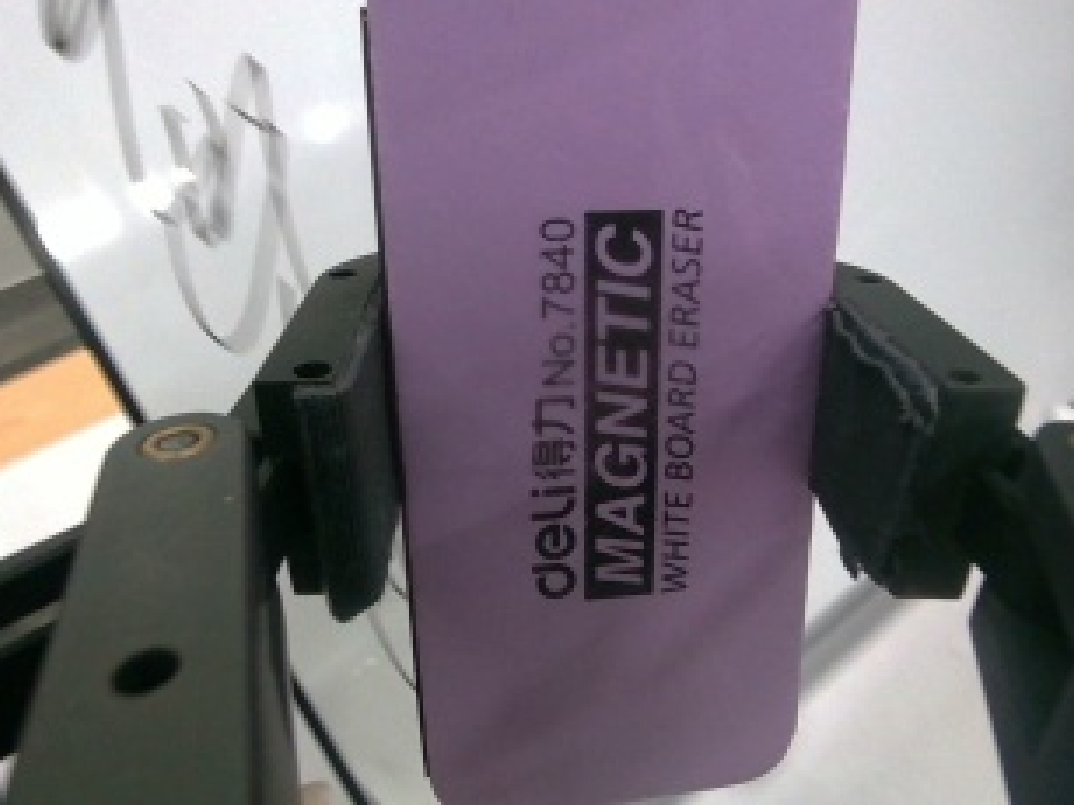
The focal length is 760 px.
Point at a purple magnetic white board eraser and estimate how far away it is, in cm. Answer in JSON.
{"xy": [613, 99], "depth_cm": 9.0}
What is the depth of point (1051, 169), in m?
0.299
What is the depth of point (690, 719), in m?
0.107
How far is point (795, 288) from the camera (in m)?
0.097
